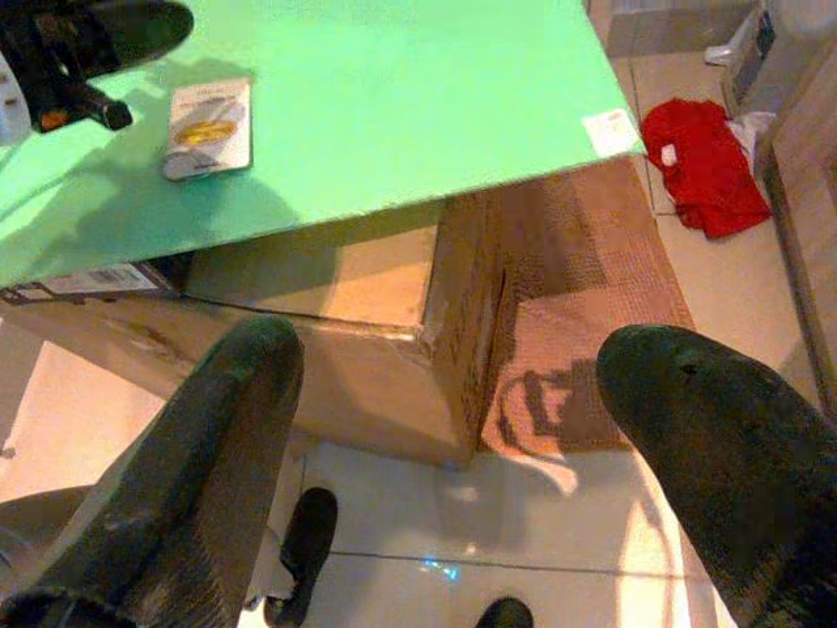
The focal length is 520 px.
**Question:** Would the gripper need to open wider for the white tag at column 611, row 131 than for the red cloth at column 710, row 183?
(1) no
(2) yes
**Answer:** 1

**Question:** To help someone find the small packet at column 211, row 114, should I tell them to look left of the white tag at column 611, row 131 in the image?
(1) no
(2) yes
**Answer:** 2

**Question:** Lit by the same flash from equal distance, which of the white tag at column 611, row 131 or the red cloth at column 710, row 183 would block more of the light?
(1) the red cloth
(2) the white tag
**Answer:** 1

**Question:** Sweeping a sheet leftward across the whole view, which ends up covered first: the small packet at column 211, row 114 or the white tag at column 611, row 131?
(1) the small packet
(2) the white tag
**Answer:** 2

